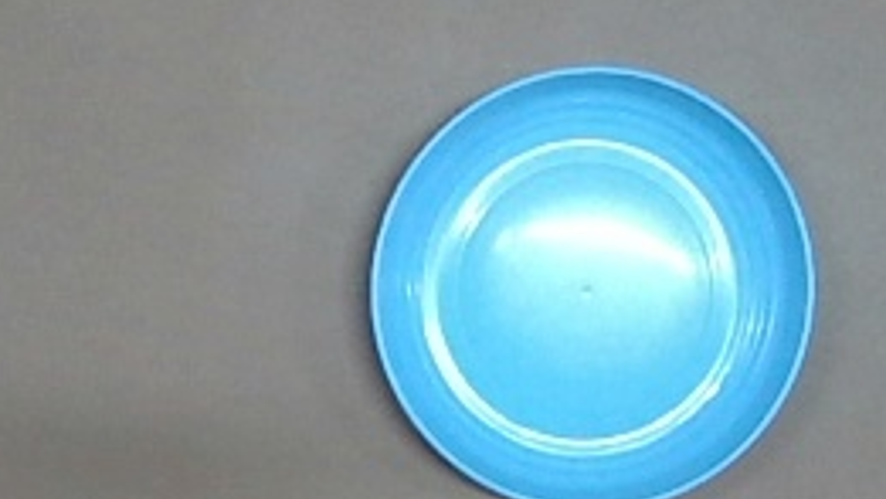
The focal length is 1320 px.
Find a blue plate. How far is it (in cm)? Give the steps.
Location: (595, 269)
Edges: (371, 290), (813, 290)
Span in the image = 813 - 371 = 442 px
Real span ≈ 19.8 cm
Depth = focal length · real span / span in the image = 1320 · 19.8 / 442 = 59.1 cm
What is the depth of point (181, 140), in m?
0.592
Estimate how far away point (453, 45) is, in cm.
59.3
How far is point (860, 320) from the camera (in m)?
0.613
